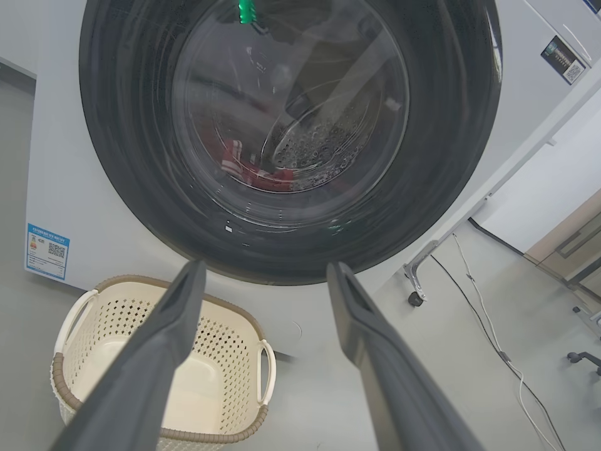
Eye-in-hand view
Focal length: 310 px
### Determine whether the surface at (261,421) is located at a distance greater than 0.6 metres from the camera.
no

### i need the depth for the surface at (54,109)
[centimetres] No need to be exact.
34 centimetres or so.

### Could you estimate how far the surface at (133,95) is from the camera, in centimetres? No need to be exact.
Approximately 33 centimetres.

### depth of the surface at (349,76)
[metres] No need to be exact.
Depth: 0.39 metres.

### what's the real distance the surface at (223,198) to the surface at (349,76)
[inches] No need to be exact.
9 inches or so.

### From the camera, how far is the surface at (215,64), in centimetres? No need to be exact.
Depth: 36 centimetres.

